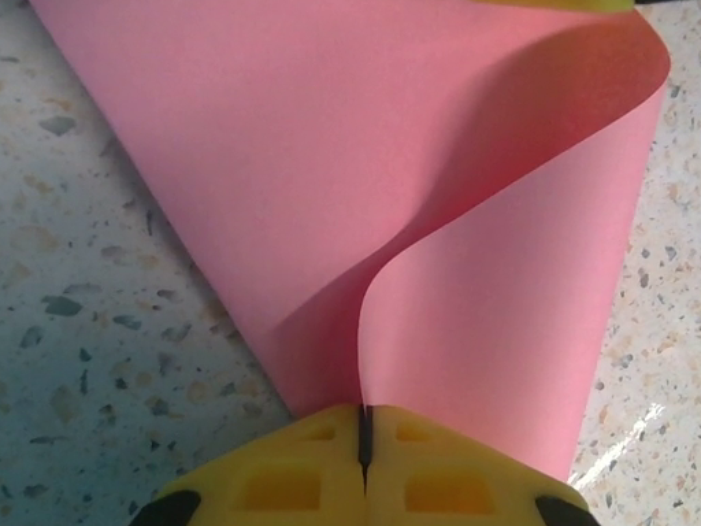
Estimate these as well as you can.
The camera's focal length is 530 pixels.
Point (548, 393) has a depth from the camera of 0.11 meters.
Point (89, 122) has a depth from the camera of 0.08 meters.
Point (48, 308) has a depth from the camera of 0.08 meters.
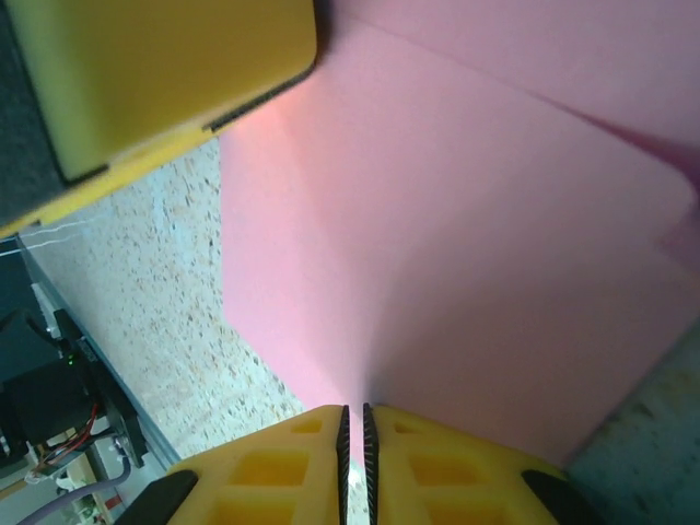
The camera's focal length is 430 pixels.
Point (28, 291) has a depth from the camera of 0.61 meters.
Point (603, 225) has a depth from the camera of 0.05 meters.
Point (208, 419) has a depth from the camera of 0.19 meters.
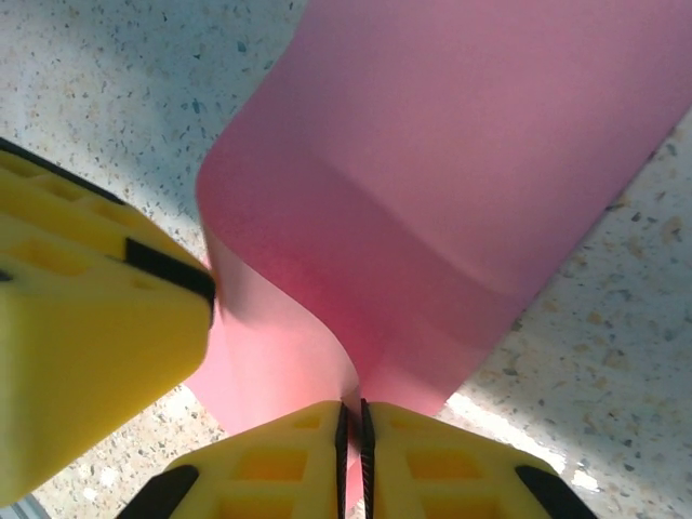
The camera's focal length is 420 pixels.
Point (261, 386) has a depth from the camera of 0.14 meters.
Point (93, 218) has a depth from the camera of 0.09 meters.
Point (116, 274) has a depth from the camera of 0.07 meters.
